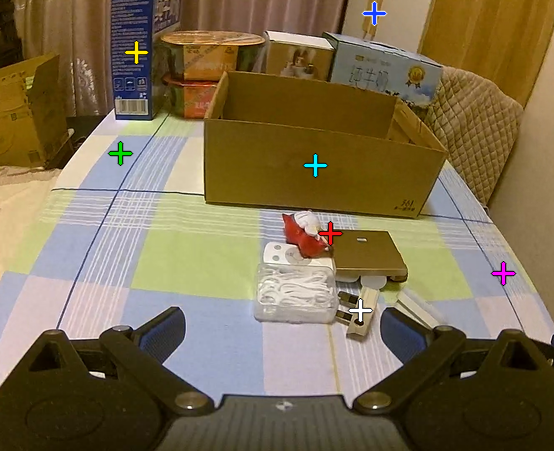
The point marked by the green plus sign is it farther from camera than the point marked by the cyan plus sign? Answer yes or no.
yes
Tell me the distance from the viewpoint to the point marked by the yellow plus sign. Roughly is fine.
0.49 m
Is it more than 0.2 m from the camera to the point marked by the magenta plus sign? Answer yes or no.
yes
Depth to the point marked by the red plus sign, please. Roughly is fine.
0.39 m
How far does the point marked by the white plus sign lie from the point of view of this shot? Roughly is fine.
0.28 m
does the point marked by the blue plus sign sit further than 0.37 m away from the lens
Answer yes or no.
yes
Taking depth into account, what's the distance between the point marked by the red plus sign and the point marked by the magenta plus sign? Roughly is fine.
0.30 m
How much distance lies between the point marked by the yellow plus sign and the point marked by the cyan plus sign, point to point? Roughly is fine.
0.42 m
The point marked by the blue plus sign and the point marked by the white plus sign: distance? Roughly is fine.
1.09 m
